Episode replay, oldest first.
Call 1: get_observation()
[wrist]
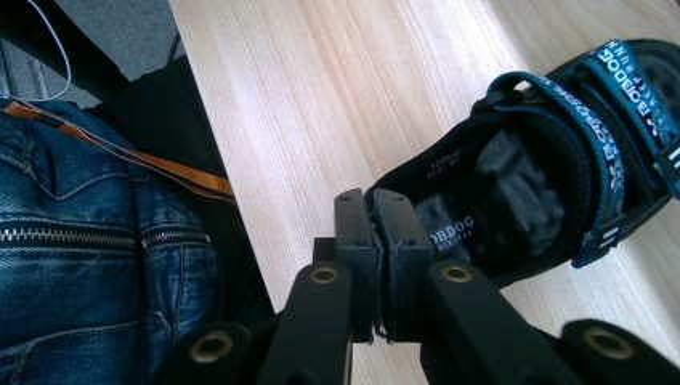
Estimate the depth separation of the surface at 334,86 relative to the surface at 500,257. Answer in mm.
53 millimetres
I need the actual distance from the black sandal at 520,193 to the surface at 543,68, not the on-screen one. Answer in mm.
86 millimetres
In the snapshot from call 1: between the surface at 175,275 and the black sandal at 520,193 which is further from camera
The surface at 175,275
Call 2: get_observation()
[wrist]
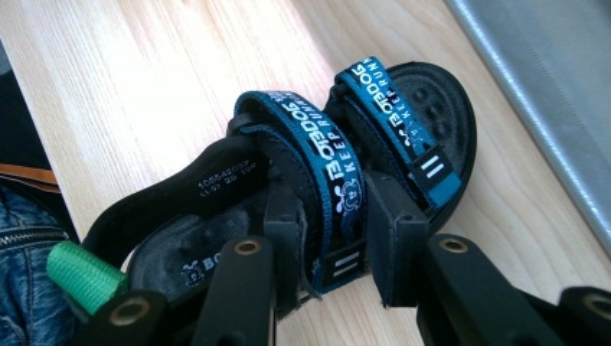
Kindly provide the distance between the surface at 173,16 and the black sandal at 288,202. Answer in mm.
190 millimetres
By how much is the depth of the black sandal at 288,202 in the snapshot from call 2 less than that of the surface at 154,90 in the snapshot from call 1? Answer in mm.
222 millimetres
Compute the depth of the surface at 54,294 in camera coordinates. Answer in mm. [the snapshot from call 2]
229 millimetres
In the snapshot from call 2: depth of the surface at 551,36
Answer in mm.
193 millimetres
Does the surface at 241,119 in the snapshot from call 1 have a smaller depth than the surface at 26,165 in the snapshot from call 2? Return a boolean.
True
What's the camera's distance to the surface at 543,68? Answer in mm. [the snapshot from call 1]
199 millimetres
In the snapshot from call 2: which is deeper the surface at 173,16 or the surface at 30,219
The surface at 30,219
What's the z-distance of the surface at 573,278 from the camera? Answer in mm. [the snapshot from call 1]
182 millimetres
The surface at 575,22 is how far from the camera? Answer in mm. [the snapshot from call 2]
193 millimetres
